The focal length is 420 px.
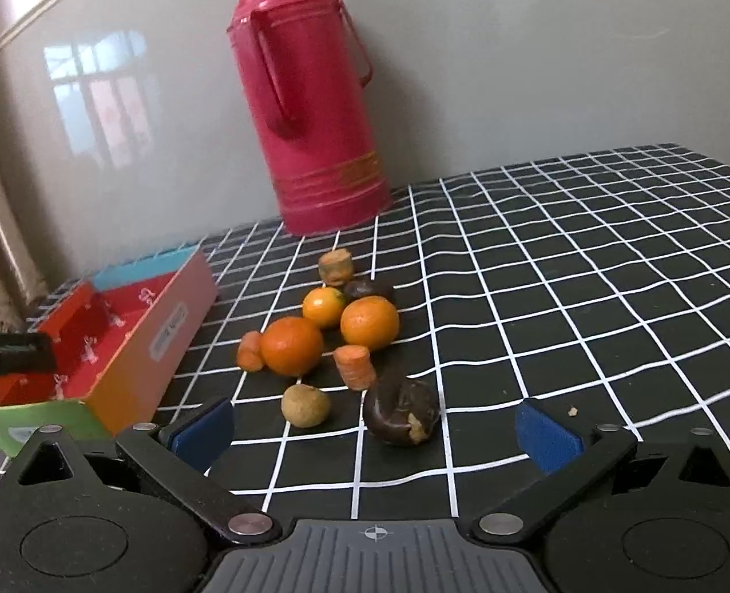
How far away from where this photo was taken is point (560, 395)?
208mm

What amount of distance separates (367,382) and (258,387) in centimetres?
8.0

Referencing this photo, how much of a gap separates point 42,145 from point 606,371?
904 millimetres

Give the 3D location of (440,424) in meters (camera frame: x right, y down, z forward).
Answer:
(0.039, 0.066, 0.213)

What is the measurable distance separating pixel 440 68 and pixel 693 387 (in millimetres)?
527

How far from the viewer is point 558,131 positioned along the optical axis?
0.568 meters

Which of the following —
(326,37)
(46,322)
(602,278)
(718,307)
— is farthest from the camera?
(326,37)

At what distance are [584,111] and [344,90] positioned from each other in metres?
0.375

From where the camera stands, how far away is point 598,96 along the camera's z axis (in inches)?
21.05

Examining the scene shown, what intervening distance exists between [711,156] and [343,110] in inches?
25.60

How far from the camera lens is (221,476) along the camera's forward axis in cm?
21.6

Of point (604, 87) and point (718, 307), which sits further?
point (604, 87)

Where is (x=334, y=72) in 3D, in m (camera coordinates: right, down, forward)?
(-0.036, -0.254, 0.438)

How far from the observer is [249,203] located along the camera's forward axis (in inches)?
25.54

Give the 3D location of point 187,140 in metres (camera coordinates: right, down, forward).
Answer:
(-0.281, -0.246, 0.603)

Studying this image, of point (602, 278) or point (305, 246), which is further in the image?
point (305, 246)

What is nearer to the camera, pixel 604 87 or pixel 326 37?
pixel 326 37

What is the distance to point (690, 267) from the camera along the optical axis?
264 mm

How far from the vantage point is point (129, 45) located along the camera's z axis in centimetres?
52.6

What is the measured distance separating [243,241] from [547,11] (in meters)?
0.562

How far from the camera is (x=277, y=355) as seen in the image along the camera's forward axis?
267mm

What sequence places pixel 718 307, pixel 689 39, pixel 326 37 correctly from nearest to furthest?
1. pixel 718 307
2. pixel 326 37
3. pixel 689 39

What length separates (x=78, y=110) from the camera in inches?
22.58
